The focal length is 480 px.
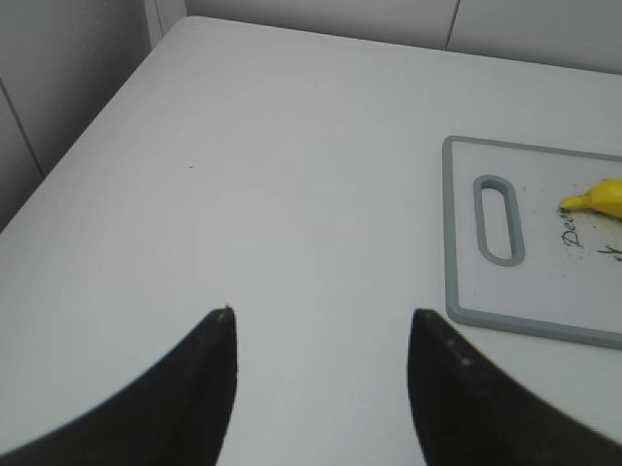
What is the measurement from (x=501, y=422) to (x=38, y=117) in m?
0.547

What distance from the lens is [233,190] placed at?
0.471 m

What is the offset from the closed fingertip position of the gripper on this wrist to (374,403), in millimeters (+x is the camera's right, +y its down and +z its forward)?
(41, 98, 219)

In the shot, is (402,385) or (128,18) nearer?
(402,385)

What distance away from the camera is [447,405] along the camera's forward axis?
91 mm

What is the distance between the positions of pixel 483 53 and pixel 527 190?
28.9cm

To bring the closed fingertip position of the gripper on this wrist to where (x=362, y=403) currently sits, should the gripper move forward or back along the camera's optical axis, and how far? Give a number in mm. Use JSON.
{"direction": "forward", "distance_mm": 219}

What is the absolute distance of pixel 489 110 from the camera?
0.564 metres

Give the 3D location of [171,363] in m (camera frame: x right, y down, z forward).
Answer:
(-0.027, 0.027, 0.090)

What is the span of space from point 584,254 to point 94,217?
44.2cm

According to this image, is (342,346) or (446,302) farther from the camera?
(446,302)

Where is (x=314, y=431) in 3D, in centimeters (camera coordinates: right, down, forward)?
(0.1, 14.4, 32.6)

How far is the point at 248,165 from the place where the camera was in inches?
19.49

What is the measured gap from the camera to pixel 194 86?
582 mm

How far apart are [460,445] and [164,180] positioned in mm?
439

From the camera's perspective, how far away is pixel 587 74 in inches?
24.33

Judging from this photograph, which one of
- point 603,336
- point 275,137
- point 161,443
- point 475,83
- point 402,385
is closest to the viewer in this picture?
point 161,443

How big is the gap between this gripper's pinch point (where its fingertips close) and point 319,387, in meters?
0.242

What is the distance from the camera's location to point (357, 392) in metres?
0.344

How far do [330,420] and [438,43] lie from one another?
547 mm

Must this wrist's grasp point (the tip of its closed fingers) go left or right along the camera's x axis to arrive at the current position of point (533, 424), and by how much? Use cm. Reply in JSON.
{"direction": "right", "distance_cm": 3.0}

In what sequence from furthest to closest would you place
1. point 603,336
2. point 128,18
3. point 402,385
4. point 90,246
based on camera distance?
point 128,18
point 90,246
point 603,336
point 402,385

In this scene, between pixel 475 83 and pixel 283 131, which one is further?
pixel 475 83

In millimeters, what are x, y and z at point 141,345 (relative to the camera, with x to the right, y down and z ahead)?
(-130, 96, 363)

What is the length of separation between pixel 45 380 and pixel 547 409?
0.362 metres

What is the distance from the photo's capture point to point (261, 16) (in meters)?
0.712

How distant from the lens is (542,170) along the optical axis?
1.618 ft
